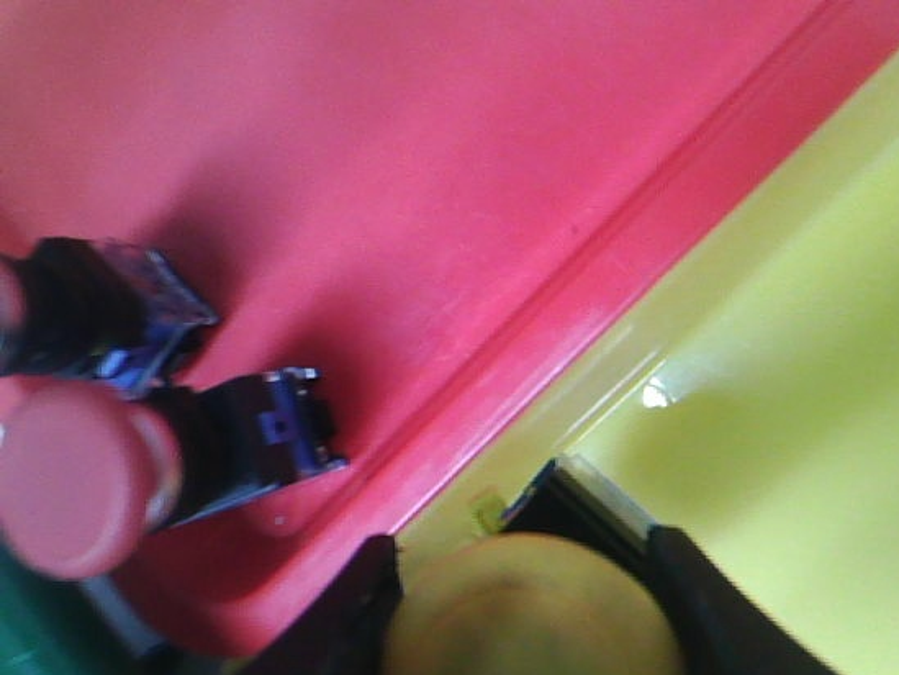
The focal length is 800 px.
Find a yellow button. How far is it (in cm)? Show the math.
Pixel: (533, 664)
Endpoints: (385, 660), (682, 660)
Size in the image = 682 - 385 = 297 px
Physical size ~ 3.4 cm
Depth = focal length * physical size / size in the image = 800 * 3.4 / 297 = 9.2 cm
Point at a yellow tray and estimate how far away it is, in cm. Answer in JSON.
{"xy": [852, 412], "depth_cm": 19.1}
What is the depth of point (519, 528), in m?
0.137
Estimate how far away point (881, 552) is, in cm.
19.0
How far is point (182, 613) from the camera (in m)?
0.207
